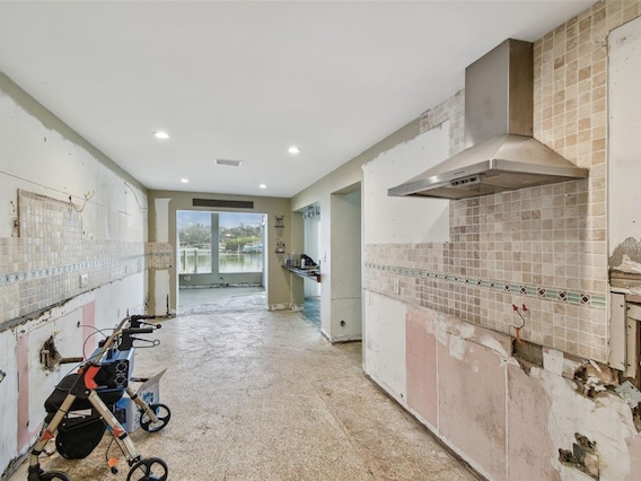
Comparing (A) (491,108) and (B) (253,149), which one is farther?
(B) (253,149)

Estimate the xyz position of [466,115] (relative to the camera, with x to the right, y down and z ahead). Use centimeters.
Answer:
(90, -77, 189)

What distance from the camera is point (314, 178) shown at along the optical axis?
503 cm

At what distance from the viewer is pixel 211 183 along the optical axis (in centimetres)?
541

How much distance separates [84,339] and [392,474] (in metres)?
2.97

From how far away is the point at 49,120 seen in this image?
243cm

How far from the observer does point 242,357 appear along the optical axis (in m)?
3.91

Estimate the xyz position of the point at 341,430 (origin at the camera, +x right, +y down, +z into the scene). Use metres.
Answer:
(0.16, 1.49, 2.40)

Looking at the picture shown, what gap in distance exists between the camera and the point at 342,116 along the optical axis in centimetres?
256

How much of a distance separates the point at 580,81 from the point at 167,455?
324 centimetres

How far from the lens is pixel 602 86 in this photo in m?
1.33

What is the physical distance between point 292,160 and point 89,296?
268 centimetres

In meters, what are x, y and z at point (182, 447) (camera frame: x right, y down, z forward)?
(-0.99, 1.48, 2.20)

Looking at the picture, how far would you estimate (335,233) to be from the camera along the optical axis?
14.9ft

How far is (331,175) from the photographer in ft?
15.0

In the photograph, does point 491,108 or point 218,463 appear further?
point 218,463

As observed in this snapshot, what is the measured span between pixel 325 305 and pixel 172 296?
130 inches

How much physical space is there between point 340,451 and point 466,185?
1.97 meters

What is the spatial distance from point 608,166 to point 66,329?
3.79 m

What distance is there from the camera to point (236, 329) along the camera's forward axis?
5.23 m

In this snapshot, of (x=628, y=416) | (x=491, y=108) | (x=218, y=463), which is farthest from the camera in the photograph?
(x=218, y=463)

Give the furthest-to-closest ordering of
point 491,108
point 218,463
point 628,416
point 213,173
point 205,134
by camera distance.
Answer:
1. point 213,173
2. point 205,134
3. point 218,463
4. point 491,108
5. point 628,416

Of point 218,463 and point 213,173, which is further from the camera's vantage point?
point 213,173
